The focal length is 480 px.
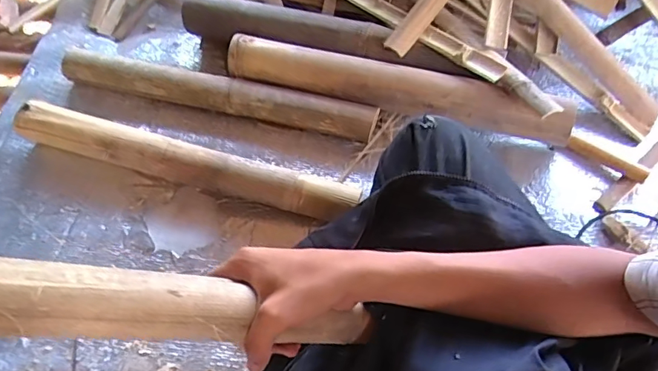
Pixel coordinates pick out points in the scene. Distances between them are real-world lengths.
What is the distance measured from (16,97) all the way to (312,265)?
26.86 inches

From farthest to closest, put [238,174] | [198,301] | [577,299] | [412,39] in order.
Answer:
[412,39]
[238,174]
[577,299]
[198,301]

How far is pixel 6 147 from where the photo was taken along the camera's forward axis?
30.52 inches

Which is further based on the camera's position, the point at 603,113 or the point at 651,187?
the point at 603,113

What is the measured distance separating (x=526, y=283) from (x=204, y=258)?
1.381 feet

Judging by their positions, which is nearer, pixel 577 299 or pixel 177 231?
pixel 577 299

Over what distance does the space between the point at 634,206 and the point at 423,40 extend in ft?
1.258

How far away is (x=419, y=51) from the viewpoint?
28.81 inches

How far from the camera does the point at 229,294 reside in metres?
0.392

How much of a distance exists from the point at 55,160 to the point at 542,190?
0.724 m

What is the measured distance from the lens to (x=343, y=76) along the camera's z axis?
0.723 m

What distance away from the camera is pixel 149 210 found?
2.318ft

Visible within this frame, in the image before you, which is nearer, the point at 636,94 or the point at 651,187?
the point at 651,187

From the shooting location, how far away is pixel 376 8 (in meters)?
0.782

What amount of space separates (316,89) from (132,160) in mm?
290

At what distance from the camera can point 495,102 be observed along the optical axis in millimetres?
684

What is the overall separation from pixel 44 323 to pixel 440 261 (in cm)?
30.3

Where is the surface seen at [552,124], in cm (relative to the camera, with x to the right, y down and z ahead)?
(30.9, -8.4, 65.9)

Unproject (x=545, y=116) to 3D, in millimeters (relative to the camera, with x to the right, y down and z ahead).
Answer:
(291, -93, 642)

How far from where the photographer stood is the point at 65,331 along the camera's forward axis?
336 millimetres

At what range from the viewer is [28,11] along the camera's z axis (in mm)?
939

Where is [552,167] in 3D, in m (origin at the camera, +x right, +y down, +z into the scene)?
(0.332, -0.026, 0.707)

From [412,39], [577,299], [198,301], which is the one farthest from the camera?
[412,39]
